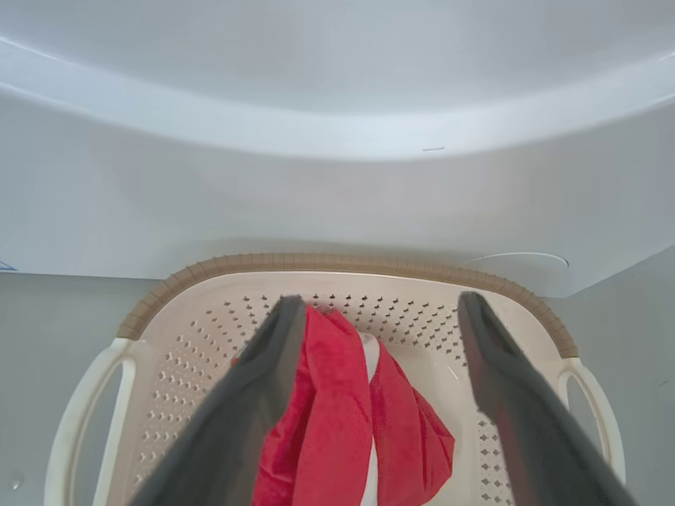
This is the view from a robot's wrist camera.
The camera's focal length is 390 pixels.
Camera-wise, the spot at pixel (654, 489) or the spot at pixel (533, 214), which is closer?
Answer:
The spot at pixel (533, 214)
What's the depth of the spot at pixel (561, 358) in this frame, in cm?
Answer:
Roughly 23.2 centimetres
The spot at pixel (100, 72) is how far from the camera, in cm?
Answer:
Roughly 19.6 centimetres
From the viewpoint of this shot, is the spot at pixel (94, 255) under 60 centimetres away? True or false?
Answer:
True
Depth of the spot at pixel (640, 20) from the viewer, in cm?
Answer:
Roughly 14.5 centimetres
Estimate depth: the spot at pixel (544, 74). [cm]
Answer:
Roughly 17.1 centimetres
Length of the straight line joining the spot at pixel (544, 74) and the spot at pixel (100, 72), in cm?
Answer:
Roughly 20.9 centimetres
